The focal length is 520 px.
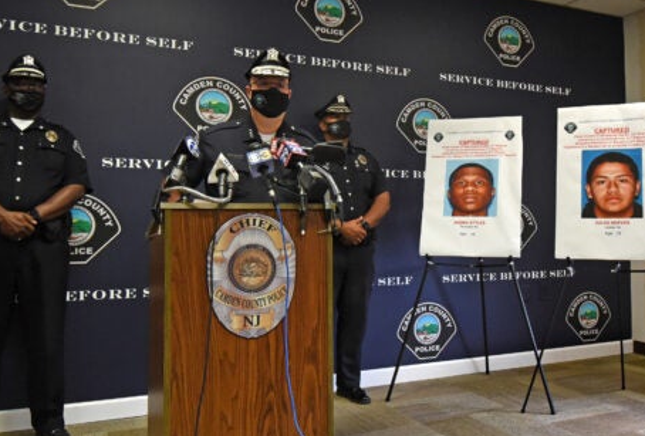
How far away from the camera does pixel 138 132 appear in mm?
3033

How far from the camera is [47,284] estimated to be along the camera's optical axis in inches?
98.8

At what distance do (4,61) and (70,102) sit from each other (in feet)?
1.32

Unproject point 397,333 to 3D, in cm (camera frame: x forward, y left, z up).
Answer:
(379, -52, -82)

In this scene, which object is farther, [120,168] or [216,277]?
[120,168]

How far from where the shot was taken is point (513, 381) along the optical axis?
385cm

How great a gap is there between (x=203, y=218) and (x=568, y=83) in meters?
4.16

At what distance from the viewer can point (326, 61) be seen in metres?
3.62

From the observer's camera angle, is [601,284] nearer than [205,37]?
No

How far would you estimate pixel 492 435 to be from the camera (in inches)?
110

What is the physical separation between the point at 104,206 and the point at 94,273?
0.39m

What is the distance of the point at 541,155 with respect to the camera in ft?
14.9

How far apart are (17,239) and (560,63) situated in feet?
14.4

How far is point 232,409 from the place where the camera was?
1527 millimetres

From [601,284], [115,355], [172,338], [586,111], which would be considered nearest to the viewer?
[172,338]

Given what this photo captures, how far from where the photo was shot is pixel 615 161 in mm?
3327

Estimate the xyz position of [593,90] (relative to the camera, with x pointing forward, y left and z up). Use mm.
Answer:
(4801, -2326, 1113)

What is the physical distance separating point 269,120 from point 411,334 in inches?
91.3

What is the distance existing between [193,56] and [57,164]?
1114 millimetres

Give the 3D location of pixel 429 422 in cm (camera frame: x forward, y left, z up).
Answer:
(296, -58, -114)

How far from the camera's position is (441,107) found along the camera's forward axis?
13.3 feet

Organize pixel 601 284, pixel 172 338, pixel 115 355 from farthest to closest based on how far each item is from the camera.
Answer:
pixel 601 284 → pixel 115 355 → pixel 172 338

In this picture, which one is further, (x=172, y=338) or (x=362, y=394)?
(x=362, y=394)
